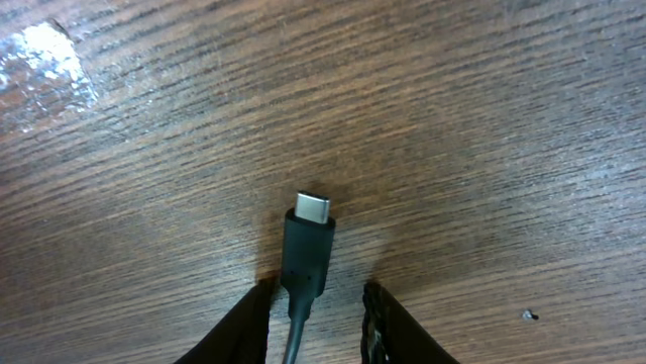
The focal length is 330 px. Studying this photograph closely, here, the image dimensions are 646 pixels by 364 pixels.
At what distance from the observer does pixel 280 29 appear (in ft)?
0.217

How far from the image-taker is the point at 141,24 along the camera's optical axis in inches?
2.63

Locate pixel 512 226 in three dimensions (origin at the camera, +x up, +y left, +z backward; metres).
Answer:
(-0.012, -0.050, -0.084)

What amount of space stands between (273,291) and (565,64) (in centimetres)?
9.1

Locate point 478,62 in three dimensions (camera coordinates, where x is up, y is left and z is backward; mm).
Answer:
(25, -33, -67)

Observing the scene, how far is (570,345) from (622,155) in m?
0.064

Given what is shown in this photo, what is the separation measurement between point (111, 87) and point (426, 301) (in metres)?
0.099

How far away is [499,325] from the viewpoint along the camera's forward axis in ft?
0.323

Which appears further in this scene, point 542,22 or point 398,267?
point 398,267

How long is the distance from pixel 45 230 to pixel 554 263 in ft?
0.460

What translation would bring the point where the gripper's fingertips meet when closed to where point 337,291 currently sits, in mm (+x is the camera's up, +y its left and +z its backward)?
(3, -5, -1)

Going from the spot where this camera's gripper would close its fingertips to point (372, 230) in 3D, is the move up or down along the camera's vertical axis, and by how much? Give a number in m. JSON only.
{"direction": "up", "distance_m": 0.022}

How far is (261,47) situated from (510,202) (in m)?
0.069

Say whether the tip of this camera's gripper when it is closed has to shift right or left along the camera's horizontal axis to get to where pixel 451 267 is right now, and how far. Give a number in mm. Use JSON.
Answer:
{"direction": "right", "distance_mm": 37}

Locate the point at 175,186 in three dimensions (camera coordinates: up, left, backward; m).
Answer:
(-0.001, 0.037, -0.083)

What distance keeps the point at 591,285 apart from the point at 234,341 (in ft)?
0.317

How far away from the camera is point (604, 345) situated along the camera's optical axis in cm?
10.0

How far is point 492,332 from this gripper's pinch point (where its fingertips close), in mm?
55

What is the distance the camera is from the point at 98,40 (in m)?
0.068

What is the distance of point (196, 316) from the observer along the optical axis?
0.102 meters

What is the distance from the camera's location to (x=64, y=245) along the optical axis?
0.092 metres

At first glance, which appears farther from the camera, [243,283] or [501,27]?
[243,283]

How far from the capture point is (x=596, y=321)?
0.316 ft

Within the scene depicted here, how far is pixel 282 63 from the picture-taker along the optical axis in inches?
2.71

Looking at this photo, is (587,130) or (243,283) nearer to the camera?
(587,130)
